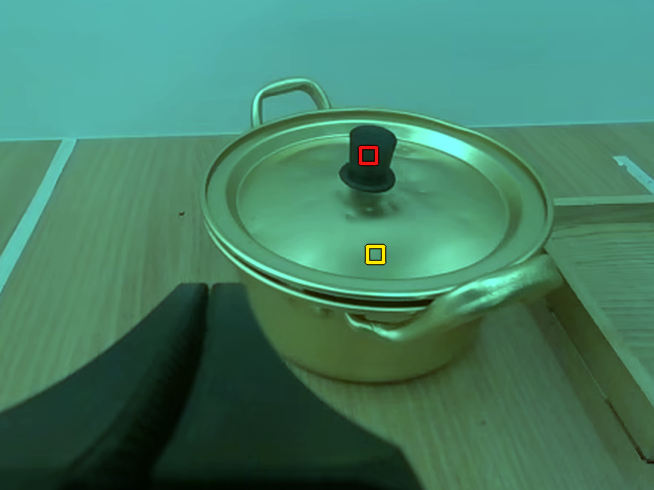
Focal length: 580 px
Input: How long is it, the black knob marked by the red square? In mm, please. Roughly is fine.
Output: My estimate is 33 mm.
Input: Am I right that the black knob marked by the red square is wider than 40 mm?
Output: No.
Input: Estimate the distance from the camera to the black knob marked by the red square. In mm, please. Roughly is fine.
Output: It's about 274 mm away.
